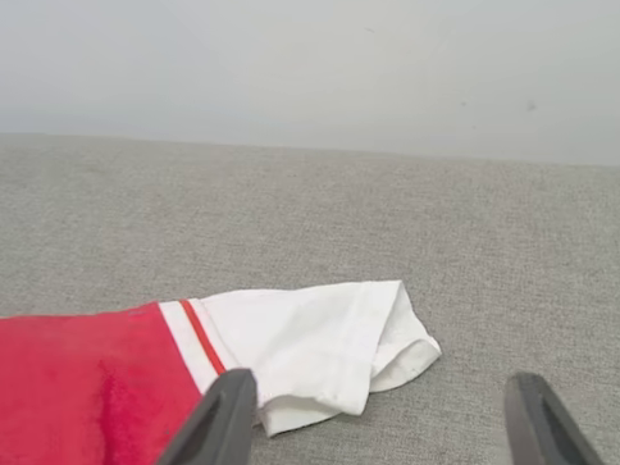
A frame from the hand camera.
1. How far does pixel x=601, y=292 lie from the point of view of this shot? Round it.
It's 0.29 metres away.
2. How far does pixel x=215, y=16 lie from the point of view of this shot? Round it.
It's 0.64 metres away.
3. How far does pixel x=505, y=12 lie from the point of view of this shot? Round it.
It's 0.56 metres away.
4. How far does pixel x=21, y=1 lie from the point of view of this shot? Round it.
It's 0.69 metres away.
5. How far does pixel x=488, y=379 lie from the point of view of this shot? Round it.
It's 0.25 metres away.
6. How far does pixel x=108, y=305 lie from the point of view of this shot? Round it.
It's 0.32 metres away.
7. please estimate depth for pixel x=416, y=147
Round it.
0.65 metres from the camera.
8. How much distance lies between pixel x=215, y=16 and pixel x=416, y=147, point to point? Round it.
approx 0.23 metres
